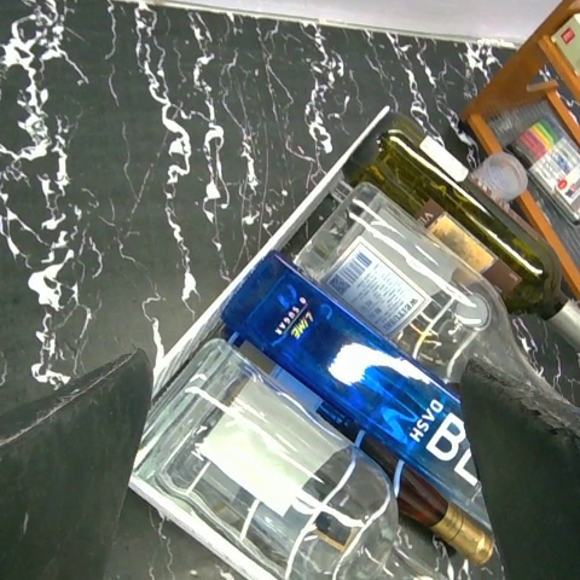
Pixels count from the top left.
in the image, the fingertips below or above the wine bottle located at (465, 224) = below
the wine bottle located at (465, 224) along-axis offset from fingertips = 23.3cm
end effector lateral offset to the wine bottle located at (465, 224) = right: 12.9cm
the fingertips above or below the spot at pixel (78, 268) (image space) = below
